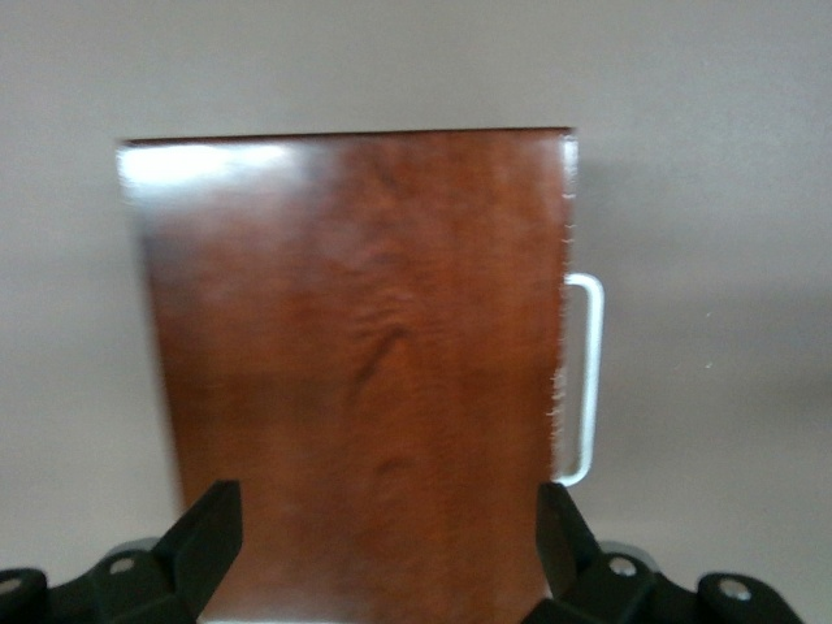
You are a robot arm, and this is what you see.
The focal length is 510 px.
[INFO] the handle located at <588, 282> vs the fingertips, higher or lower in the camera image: higher
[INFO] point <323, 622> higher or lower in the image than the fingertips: lower
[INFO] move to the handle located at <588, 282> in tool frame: 0.18 m right; 0.07 m up; 0.35 m forward
